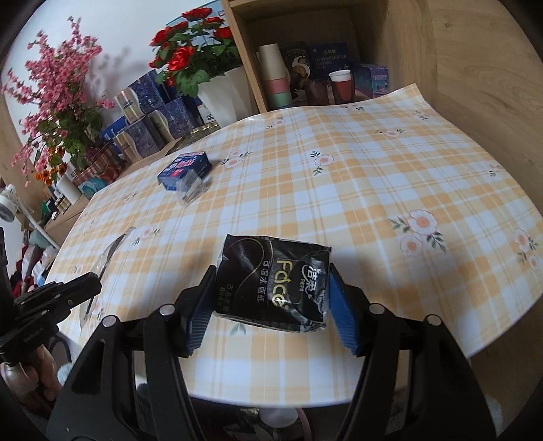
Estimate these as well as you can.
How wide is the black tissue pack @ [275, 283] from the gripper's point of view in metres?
0.060 m
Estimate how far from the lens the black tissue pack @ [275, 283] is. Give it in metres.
0.105 m
